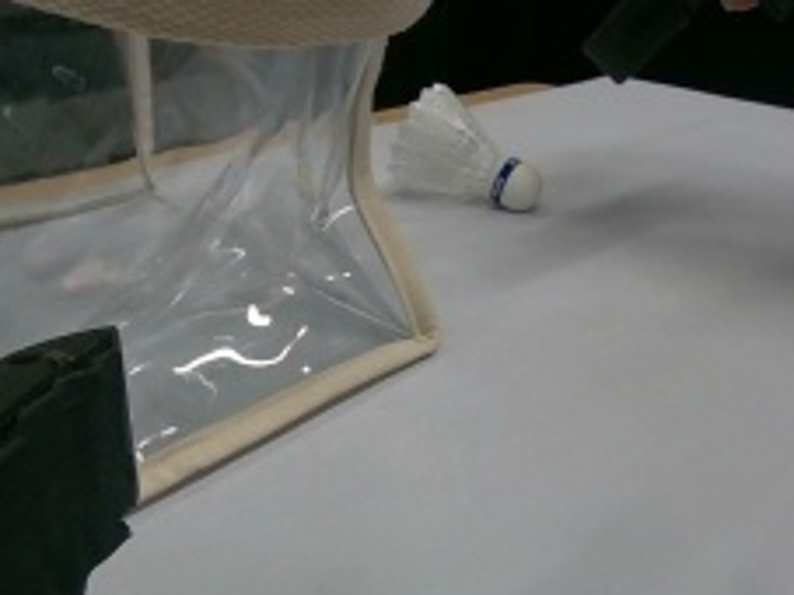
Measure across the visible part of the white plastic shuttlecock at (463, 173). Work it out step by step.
True span ~ 7.1 cm
Edges: (406, 118), (499, 208)
Apparent span = sqrt((499 - 406)**2 + (208 - 118)**2) = 129 px
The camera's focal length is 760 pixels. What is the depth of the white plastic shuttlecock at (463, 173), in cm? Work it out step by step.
Depth = focal length * true span / apparent span = 760 * 7.1 / 129 = 41.8 cm
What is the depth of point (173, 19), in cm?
13.1
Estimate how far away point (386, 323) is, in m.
0.294
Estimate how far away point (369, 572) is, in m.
0.191
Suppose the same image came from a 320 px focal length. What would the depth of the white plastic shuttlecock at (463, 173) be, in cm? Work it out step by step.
Depth = focal length * true span / apparent span = 320 * 7.1 / 129 = 17.6 cm
